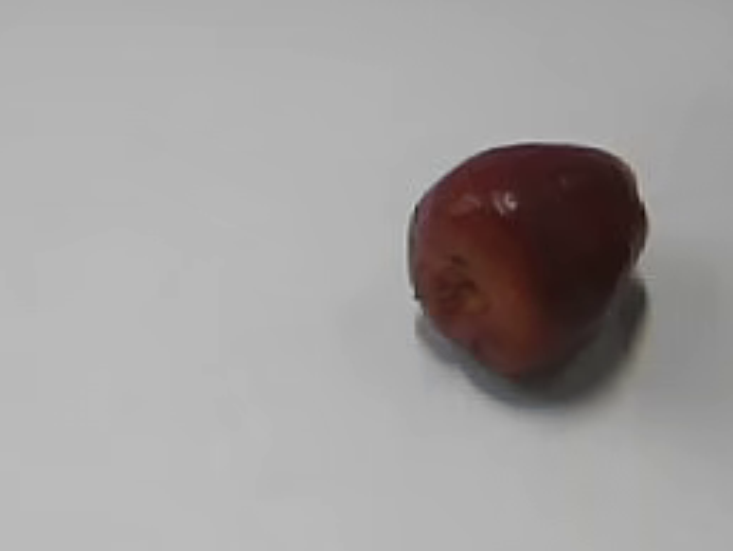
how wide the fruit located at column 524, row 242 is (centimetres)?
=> About 6.6 cm
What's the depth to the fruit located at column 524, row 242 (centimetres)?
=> About 42.3 cm
